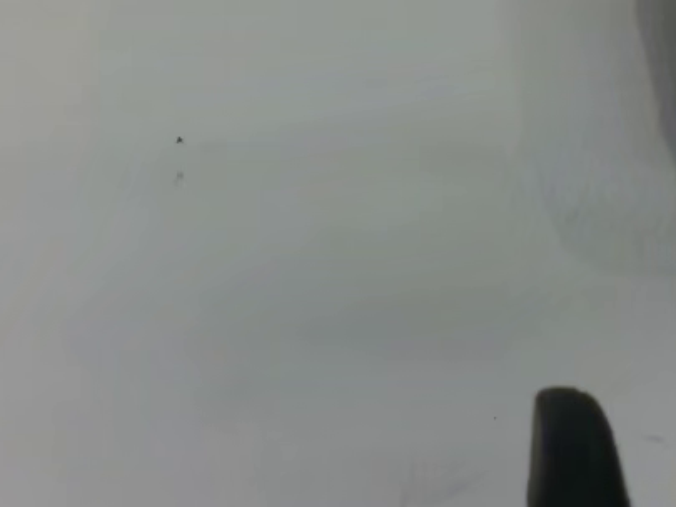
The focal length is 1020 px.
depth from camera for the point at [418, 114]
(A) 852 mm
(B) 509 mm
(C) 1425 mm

(B) 509 mm

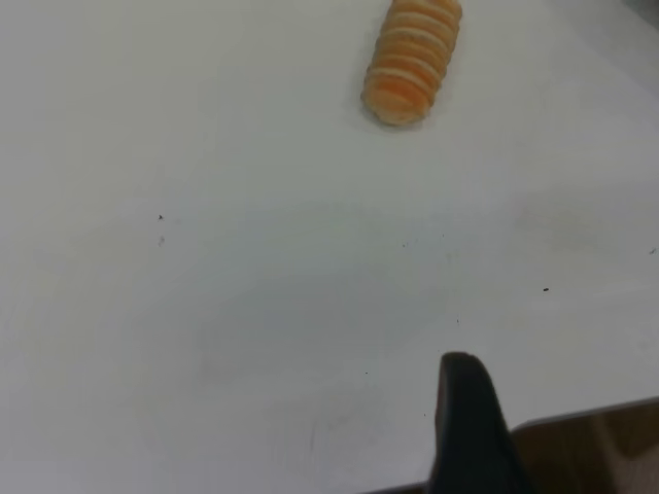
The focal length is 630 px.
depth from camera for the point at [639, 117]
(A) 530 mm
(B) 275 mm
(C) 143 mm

(A) 530 mm

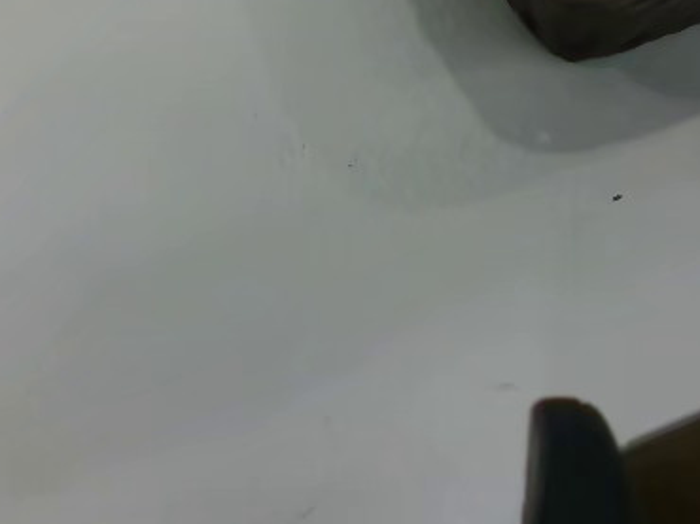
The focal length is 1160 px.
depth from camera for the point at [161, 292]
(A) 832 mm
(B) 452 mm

(B) 452 mm

